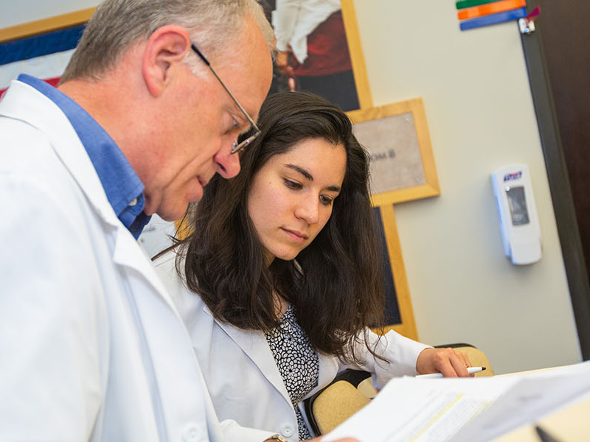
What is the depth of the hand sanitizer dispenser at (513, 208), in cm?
227.1
